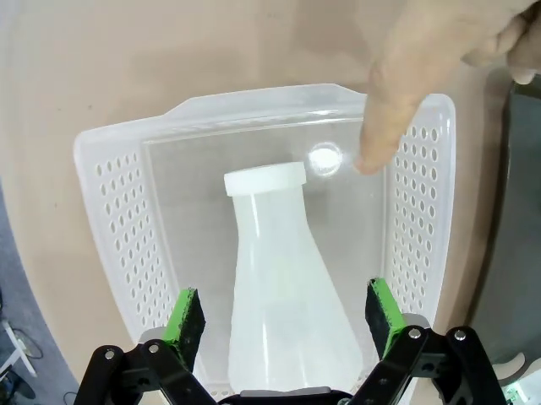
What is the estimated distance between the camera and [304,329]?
17.8cm

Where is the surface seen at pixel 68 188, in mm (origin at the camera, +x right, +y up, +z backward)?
(-174, 16, -225)

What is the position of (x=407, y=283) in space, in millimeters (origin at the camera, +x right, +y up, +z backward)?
(105, -59, -213)

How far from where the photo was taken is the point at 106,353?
0.097 meters

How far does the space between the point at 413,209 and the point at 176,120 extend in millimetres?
163

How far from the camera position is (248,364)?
18.0cm

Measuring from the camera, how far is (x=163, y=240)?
0.779 feet

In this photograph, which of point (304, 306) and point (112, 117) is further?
point (112, 117)

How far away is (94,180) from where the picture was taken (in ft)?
0.511

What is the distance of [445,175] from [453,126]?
0.093ft

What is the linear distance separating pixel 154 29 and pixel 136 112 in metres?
0.065

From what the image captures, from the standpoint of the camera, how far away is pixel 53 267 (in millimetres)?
249

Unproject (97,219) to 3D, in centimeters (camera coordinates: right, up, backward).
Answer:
(-10.0, -0.8, -15.9)

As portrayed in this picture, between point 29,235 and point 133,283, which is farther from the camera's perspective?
point 29,235

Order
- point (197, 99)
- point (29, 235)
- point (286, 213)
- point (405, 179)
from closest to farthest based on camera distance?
point (197, 99) < point (286, 213) < point (405, 179) < point (29, 235)

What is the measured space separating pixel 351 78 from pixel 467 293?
24.6 cm

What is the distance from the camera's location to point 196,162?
0.221 metres

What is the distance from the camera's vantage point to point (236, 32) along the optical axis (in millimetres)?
193

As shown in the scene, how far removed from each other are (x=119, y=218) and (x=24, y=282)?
5.243 feet

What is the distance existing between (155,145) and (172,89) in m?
0.043

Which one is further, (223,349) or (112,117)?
(223,349)

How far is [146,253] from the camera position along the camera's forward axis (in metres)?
0.214

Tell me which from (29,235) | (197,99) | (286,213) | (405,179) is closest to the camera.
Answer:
(197,99)
